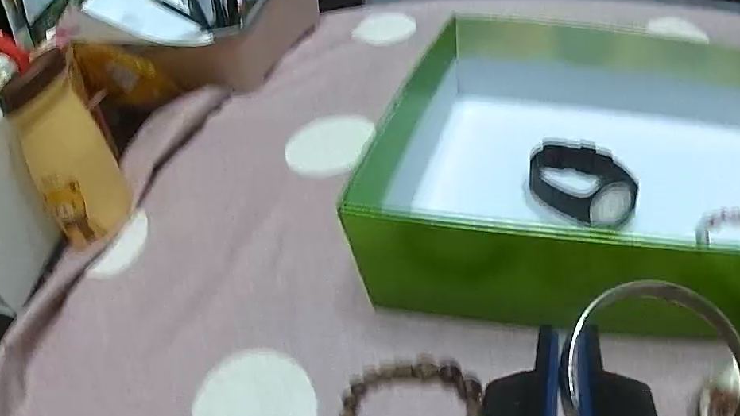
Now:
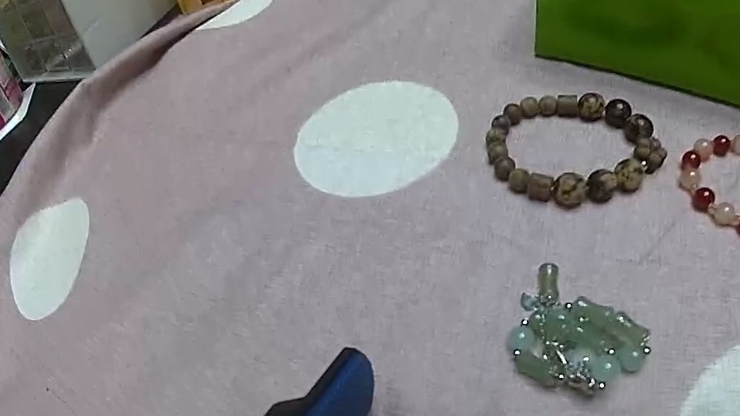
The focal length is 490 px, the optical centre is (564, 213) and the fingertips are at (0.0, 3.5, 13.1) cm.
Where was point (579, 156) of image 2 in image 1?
out of view
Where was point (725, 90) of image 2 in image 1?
[553, 317]
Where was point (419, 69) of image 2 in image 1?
[276, 332]
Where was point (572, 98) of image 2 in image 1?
[407, 365]
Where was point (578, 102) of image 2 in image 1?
[412, 369]
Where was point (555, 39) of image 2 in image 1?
[385, 293]
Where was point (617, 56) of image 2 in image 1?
[444, 306]
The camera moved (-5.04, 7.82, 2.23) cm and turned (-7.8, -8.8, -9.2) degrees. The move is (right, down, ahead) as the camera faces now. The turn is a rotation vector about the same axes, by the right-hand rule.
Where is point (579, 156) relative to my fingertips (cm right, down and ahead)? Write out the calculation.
Match in image 1: out of view, so can't triangulate
Depth ≈ 19.2 cm
Right of the camera = (x - centre x) × depth / focal length = (579 - 564) × 19.2 / 490 = 0.6 cm
Down from the camera = (y - centre y) × depth / focal length = (156 - 213) × 19.2 / 490 = -2.2 cm
Offset = (right, down, depth) - fingertips = (0.6, -2.2, 19.2) - (0.0, 3.5, 13.1) = (0.6, -5.7, 6.1) cm
If I closed now, would that point be between the fingertips? no
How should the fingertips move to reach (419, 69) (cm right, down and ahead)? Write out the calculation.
Match in image 1: (276, 332)
Lens distortion: too large to triangulate
Depth ≈ 21.9 cm
Right of the camera ≈ -6.9 cm
Down from the camera ≈ -6.9 cm
Offset = (right, down, depth) - fingertips = (-6.9, -6.9, 21.9) - (0.0, 3.5, 13.1) = (-6.9, -10.4, 8.8) cm
If I closed now, would that point be between the fingertips? no
